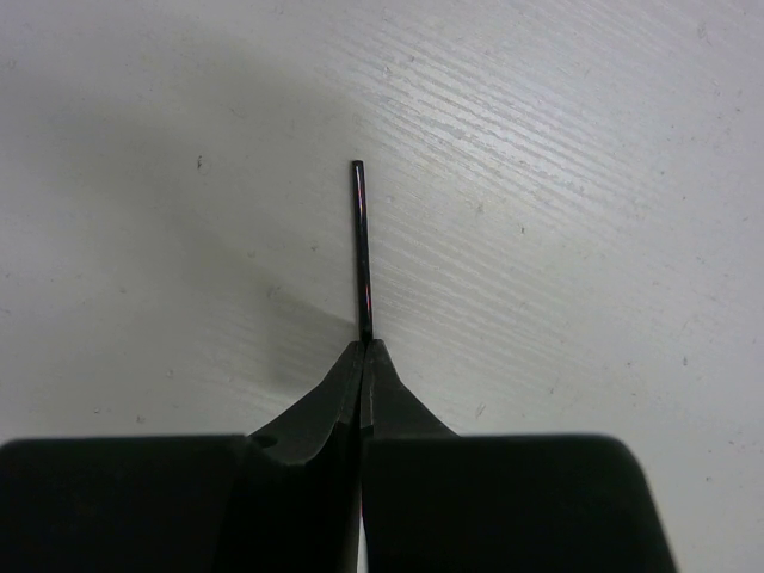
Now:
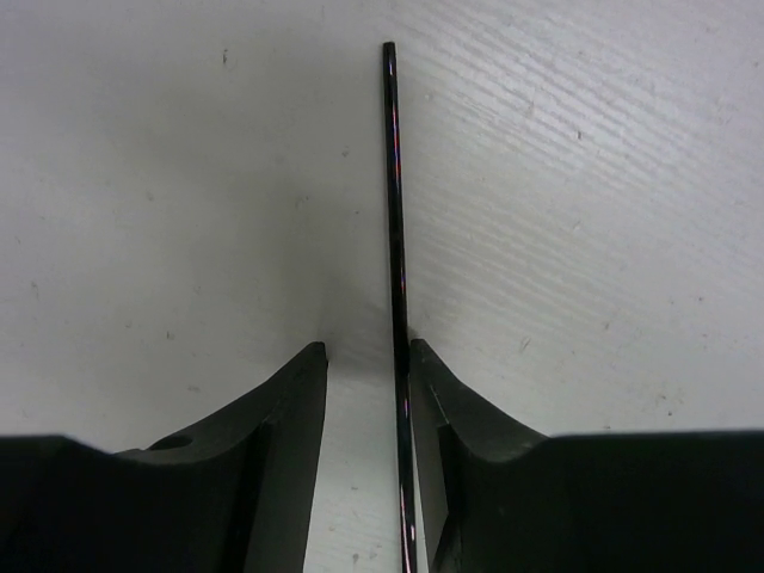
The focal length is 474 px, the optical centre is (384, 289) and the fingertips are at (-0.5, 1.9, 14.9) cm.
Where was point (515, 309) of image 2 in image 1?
[470, 380]
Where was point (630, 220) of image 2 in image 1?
[568, 300]
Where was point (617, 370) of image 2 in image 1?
[562, 428]
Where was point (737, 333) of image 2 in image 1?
[659, 390]
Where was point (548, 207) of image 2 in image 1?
[498, 291]
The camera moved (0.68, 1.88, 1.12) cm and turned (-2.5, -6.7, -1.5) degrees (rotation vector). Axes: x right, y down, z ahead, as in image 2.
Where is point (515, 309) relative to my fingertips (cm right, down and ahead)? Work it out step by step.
In image 1: (470, 380)
Lens distortion: small
With the camera's turn undone = (470, 380) rotated by (2.5, 6.7, 1.5) degrees = (526, 364)
Shift in y = 364 - 309 = 55 px
Pixels from centre = 364 - 289 = 75 px
Depth = (focal length · move down - pixels from centre · move ahead) / shift = (474 · 1.88 - 75 · 1.12) / 55 = (891.12 - 84) / 55 = 807.12 / 55 = 14.7 cm
Right of the camera = (x - centre x) · depth / focal length = (515 - 384) · 14.7 / 474 = 4.1 cm
Down from the camera = (y - centre y) · depth / focal length = (309 - 289) · 14.7 / 474 = 0.6 cm
From the fingertips = (right, down, depth) - fingertips = (4.1, 0.6, 14.7) - (-0.5, 1.9, 14.9) = (4.6, -1.3, -0.2) cm
Between the fingers? maybe
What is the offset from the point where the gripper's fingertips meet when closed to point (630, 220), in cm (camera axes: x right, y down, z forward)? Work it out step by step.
In image 1: (568, 300)
Lens distortion: small
With the camera's turn undone = (568, 300) rotated by (2.5, 6.7, 1.5) degrees = (635, 285)
Shift in y = 285 - 220 = 65 px
Pixels from centre = 285 - 289 = -4 px
Depth = (focal length · move down - pixels from centre · move ahead) / shift = (474 · 1.88 - (-4) · 1.12) / 65 = (891.12 - (-4.48)) / 65 = 895.6 / 65 = 13.8 cm
Right of the camera ≈ 7.3 cm
Down from the camera ≈ -2.1 cm
From the fingertips = (right, down, depth) - fingertips = (7.3, -2.1, 13.8) - (-0.5, 1.9, 14.9) = (7.8, -4.0, -1.1) cm
Between the fingers? no
